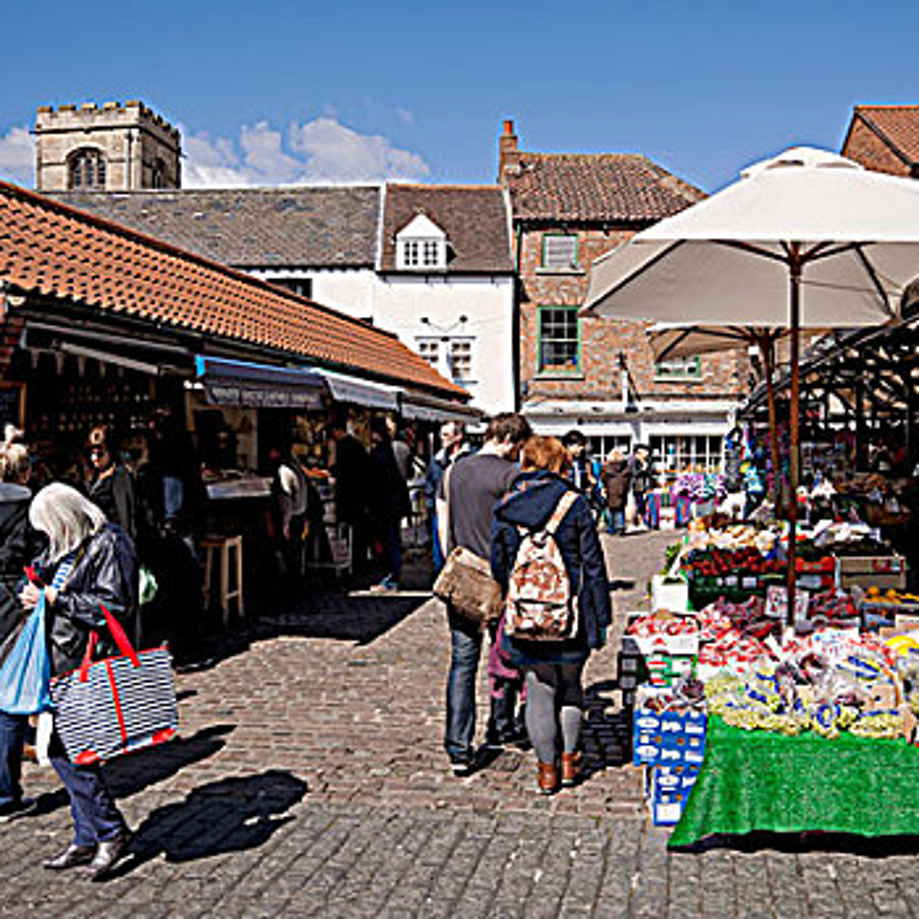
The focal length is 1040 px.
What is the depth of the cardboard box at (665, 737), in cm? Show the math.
Opposite edges: (632, 737), (706, 737)
Physical span ≈ 34.5 cm
Apparent span = 706 − 632 = 74 px
Distance from the camera = focal length × physical span / apparent span = 1040 × 34.5 / 74 = 484.9 cm
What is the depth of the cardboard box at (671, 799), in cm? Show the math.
Opposite edges: (670, 765), (670, 827)
Physical span ≈ 29.0 cm
Apparent span = 827 − 765 = 62 px
Distance from the camera = focal length × physical span / apparent span = 1040 × 29.0 / 62 = 486.5 cm
